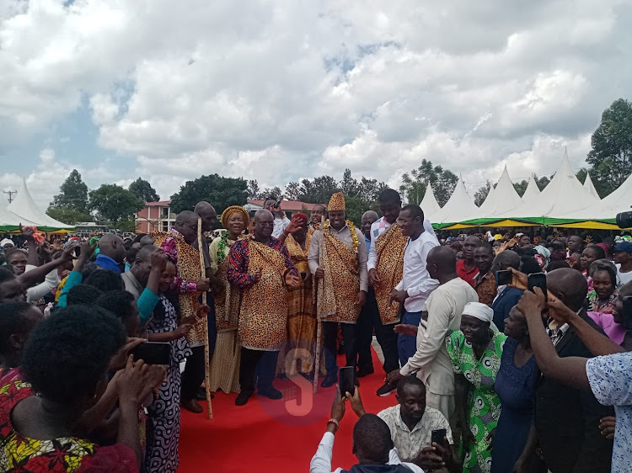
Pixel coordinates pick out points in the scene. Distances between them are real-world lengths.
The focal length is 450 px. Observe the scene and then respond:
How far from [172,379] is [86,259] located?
1097mm

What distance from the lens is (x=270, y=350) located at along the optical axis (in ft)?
15.1

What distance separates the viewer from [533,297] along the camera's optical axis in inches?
79.7

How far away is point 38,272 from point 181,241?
1209mm

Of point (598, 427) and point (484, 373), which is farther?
point (484, 373)

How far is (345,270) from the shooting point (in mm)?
5219

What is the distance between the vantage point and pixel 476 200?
68938 millimetres

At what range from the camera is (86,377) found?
1.52m

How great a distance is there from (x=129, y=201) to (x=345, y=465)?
48576 mm

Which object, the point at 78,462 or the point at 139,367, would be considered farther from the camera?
the point at 139,367

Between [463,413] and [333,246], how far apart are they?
8.12 feet

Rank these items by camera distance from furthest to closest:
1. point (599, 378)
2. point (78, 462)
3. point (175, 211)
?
point (175, 211) → point (599, 378) → point (78, 462)

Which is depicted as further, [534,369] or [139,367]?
[534,369]

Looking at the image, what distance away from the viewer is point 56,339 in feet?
4.96

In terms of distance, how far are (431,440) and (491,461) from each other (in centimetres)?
45

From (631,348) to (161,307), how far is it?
2.97 m

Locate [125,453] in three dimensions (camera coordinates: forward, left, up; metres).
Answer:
(1.53, 0.65, -0.74)

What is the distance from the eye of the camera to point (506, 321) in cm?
268

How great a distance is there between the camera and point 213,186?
1809 inches

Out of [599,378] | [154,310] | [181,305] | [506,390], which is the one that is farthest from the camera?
[181,305]

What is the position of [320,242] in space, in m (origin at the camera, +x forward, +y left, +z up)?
(5.23, -0.05, -0.07)

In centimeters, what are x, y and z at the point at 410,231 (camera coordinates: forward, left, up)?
(468, -99, 5)

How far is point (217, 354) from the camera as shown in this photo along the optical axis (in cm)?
492
